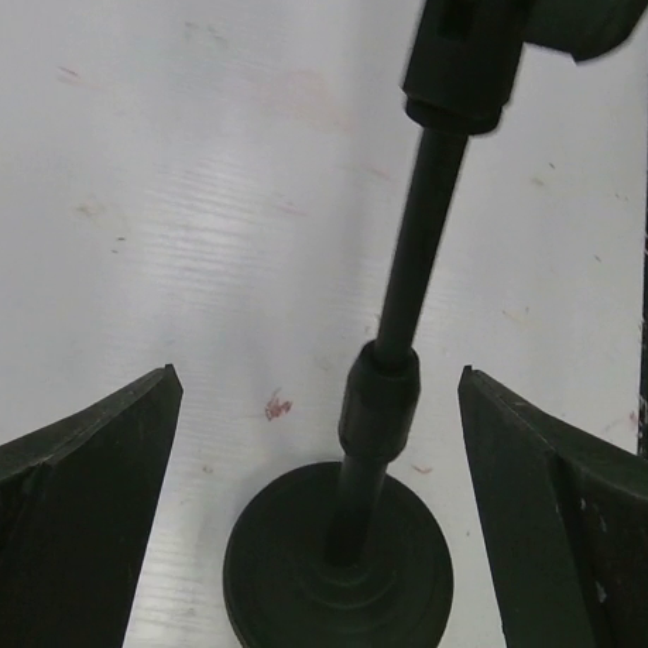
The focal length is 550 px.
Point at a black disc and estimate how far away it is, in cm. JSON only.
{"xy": [290, 599], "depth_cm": 25.2}
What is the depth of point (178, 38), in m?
0.335
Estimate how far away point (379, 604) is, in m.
0.257
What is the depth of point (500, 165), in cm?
36.8
